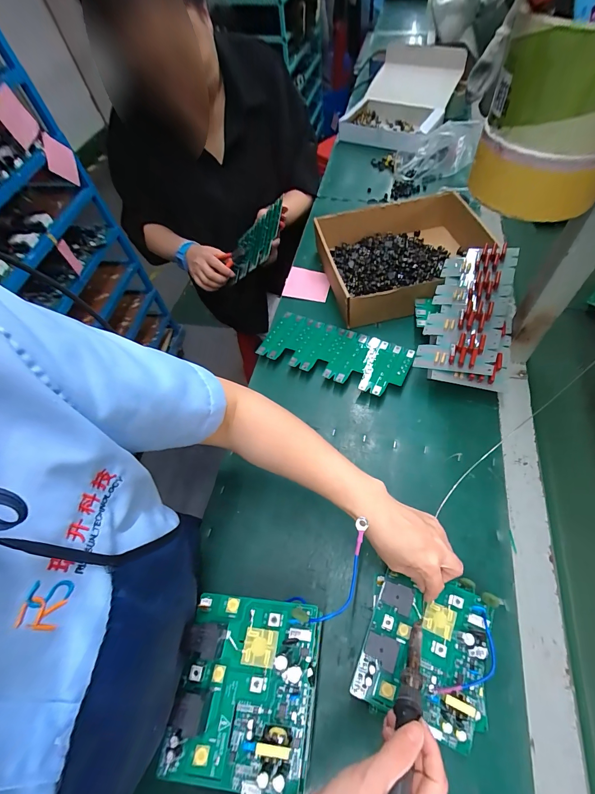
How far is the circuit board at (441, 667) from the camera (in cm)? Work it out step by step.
Edges: (471, 582), (433, 734)
True size ≈ 15.6 cm
Size in pixels = sqrt((471 - 433)^2 + (734 - 582)^2) = 157 px
Focal length ≈ 330 px
Depth = focal length * true size / size in pixels = 330 * 15.6 / 157 = 32.8 cm
